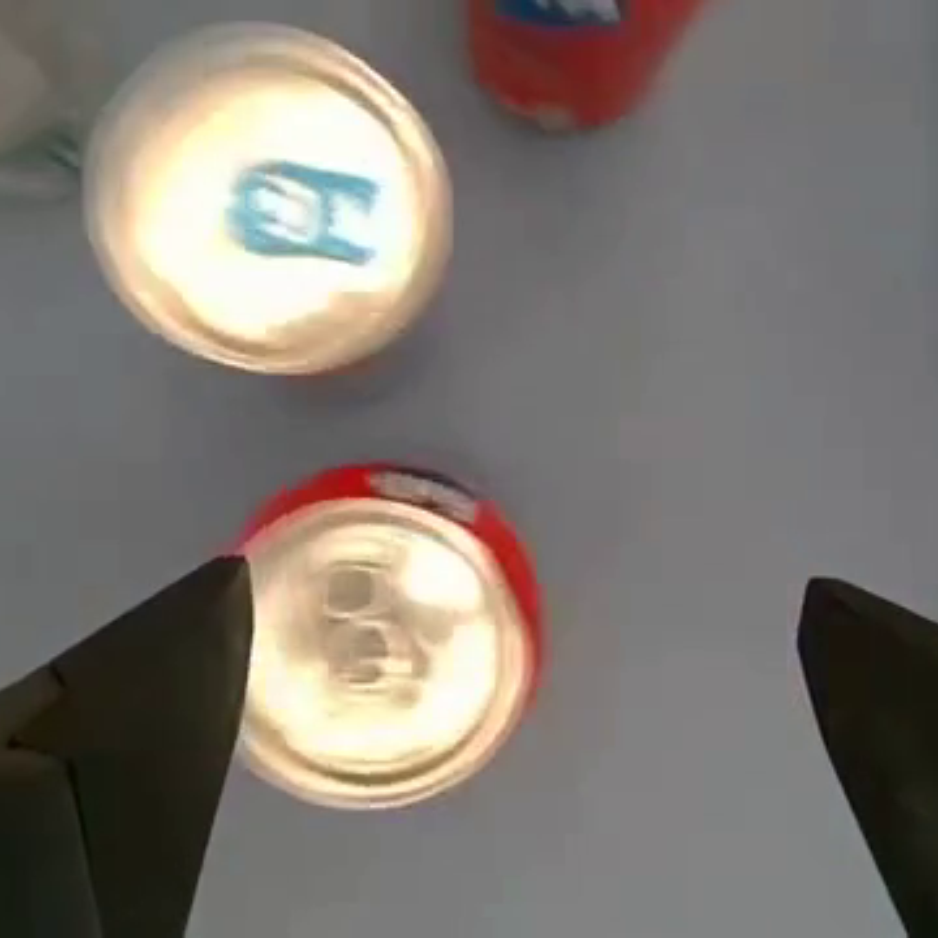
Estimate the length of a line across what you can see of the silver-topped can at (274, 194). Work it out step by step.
Actual span ≈ 5.5 cm
Endpoints: (146, 323), (387, 82)
Span in the image = √((387 − 146)² + (323 − 82)²) = 341 px
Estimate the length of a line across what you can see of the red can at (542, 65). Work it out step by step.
Actual span ≈ 5.5 cm
Endpoints: (475, 65), (663, 65)
Span in the image = 663 − 475 = 188 px
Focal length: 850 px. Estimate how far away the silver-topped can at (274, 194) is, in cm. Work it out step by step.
Distance from the camera = focal length × actual span / span in the image = 850 × 5.5 / 341 = 13.7 cm
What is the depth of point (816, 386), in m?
0.28
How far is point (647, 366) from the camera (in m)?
0.28
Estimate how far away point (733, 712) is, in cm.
28.7
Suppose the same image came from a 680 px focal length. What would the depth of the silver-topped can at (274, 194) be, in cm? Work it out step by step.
Distance from the camera = focal length × actual span / span in the image = 680 × 5.5 / 341 = 11.0 cm
